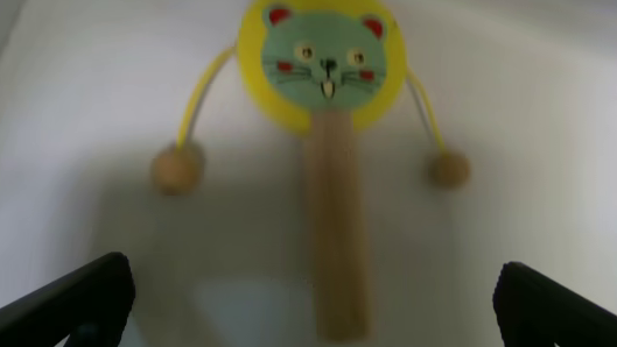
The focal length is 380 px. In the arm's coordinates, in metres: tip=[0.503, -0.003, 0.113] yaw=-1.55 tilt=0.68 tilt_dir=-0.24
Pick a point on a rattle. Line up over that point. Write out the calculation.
Rattle: pixel (322, 51)
Where the gripper would land: (302, 255)
Offset right in the picture ≈ 0.002 m
Offset up in the picture ≈ 0.063 m
Picture right, in the arm's axes = (cos(yaw), sin(yaw)) = (cos(-1.55), sin(-1.55)) = (0.021, -1.000)
Picture up, in the arm's axes = (-sin(yaw), cos(yaw)) = (1.000, 0.021)
Move = offset right × picture right + offset up × picture up = 0.002 × (0.021, -1.000) + 0.063 × (1.000, 0.021) = (0.063, -0.001) m
Goal = tip + move = (0.503, -0.003) + (0.063, -0.001) = (0.566, -0.004) m
Length of the move = √(0.063² + (-0.001)²) = 0.063 m
Already lined up (within 0.02 m)? 0.063 ≥ 0.02, so no
